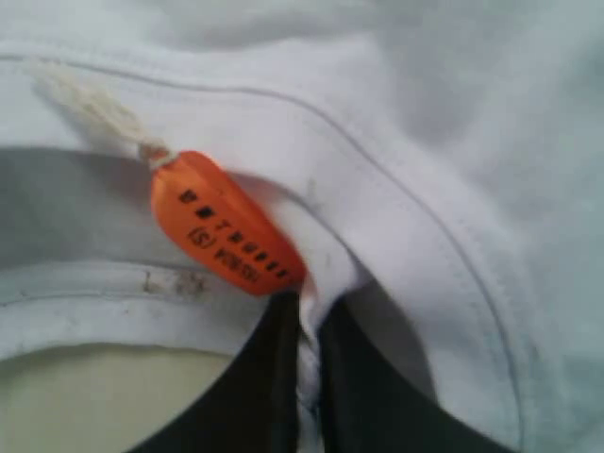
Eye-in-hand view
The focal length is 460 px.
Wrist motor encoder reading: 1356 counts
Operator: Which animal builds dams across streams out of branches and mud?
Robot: The beaver
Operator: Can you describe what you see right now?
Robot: Your dark gripper is at a bunched-up fold of white fabric with an orange tag lying against it.
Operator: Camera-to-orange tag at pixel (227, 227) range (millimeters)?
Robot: It's 99mm away.
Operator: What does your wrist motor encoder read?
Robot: My wrist motor encoder reads 1356 counts.
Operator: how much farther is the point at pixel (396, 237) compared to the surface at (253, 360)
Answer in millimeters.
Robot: Around 24mm deeper.
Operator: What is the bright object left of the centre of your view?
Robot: An orange tag with dark lettering
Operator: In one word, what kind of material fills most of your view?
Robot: Fabric
